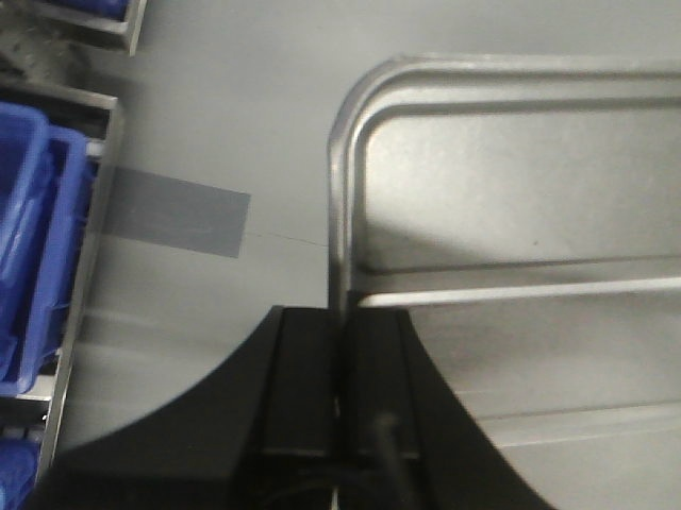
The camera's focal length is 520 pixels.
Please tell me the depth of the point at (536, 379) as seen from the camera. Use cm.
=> 17.1 cm
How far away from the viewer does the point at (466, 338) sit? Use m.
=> 0.160 m
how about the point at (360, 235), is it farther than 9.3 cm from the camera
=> Yep
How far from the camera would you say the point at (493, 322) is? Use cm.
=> 16.0 cm
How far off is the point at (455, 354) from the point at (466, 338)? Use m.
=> 0.006 m
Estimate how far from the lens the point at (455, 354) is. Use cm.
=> 16.2 cm
